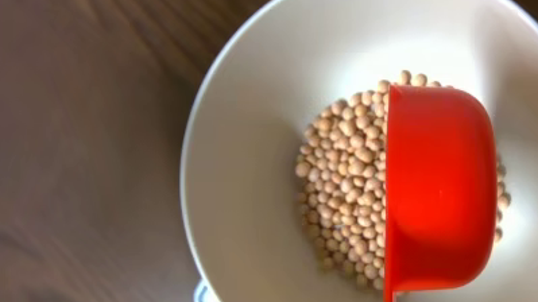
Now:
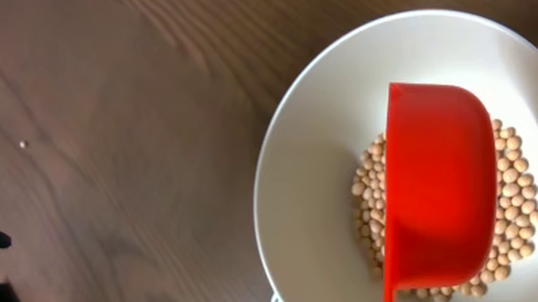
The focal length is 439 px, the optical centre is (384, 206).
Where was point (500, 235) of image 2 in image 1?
hidden
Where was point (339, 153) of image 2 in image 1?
[279, 128]
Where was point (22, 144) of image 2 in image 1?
out of view
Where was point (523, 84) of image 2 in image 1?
[503, 57]
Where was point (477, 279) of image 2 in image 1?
hidden
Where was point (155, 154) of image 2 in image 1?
[26, 119]
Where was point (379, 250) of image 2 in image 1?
[328, 238]
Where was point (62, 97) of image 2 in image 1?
out of view
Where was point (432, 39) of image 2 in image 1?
out of view
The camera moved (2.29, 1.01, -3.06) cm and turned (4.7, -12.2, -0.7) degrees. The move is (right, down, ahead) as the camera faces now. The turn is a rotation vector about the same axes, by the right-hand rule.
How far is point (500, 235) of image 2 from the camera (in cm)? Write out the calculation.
Match in image 1: hidden, so can't triangulate
Estimated depth: about 23.6 cm
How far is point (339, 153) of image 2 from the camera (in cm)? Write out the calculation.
Match in image 1: (279, 128)
Lens distortion: small
Without the rotation = (279, 128) rotated by (-4.7, 12.2, 0.7) degrees = (376, 166)
Parallax in x = 376 - 339 = 37 px
Pixels from centre = 376 - 384 = -8 px
Depth = (focal length * move right - pixels from centre * move ahead) / parallax = (439 * 2.29 - (-8) * (-3.06)) / 37 = (1005.31 - 24.48) / 37 = 980.83 / 37 = 26.5 cm
